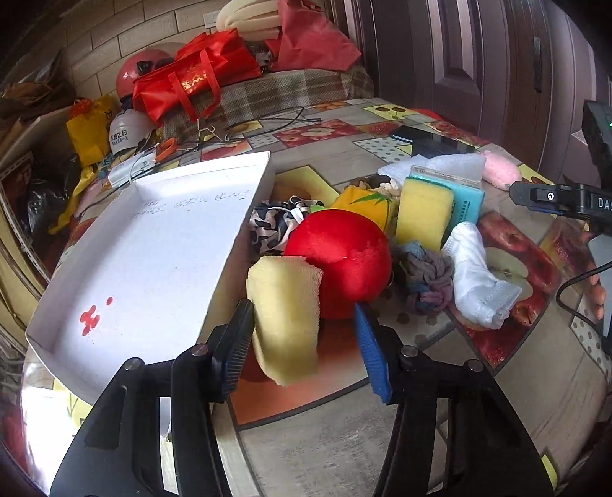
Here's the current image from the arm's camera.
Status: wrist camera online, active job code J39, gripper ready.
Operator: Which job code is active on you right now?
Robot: J39
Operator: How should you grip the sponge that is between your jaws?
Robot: Gently, since it's soft and squashes easily
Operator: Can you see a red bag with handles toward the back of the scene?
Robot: Yes, a shiny red bag with handles is at the back.
Operator: Estimate the camera's range to the spot at pixel (233, 182). Roughly is fine.
Robot: It's 302 millimetres away.
Operator: If I'm looking through this camera, how far away is the pale yellow sponge at (285, 312)? Roughly is fine.
Robot: About 100 millimetres from the camera.
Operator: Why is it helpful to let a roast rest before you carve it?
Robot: So the meat keeps its juices
Operator: What is the range offset of the white tray at (126, 263) behind the red plush ball at (342, 254)? Roughly is fine.
Robot: That's about 105 millimetres.
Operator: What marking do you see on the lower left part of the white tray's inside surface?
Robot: Small red blotches
